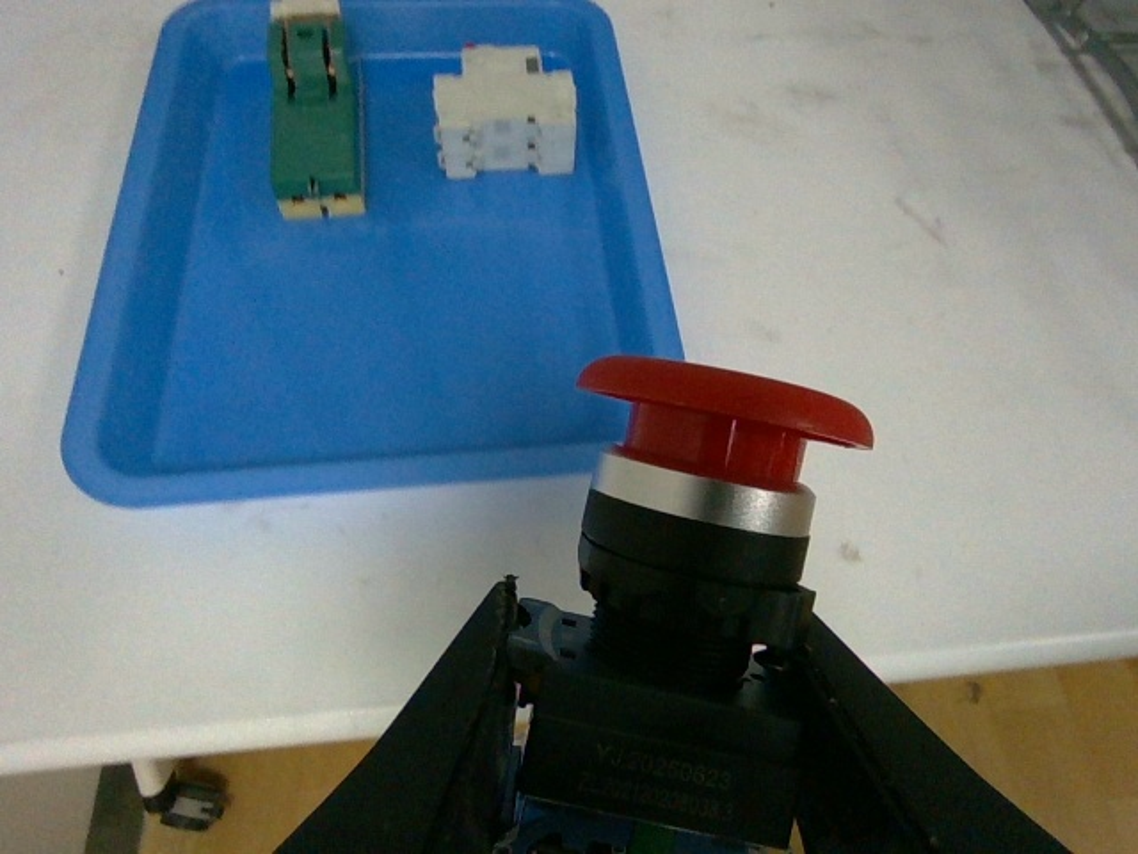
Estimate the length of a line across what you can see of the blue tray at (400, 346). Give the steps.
Real size ≈ 25.9 cm
Edge pixels: (105, 252), (660, 252)
Size in pixels = 660 − 105 = 555 px
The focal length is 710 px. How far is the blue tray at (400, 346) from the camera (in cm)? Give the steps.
Depth = focal length × real size ÷ size in pixels = 710 × 25.9 ÷ 555 = 33.1 cm
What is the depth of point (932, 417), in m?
0.350
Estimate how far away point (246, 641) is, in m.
0.282
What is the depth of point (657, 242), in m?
0.348
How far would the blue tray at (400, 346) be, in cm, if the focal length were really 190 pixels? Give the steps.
Depth = focal length × real size ÷ size in pixels = 190 × 25.9 ÷ 555 = 8.9 cm
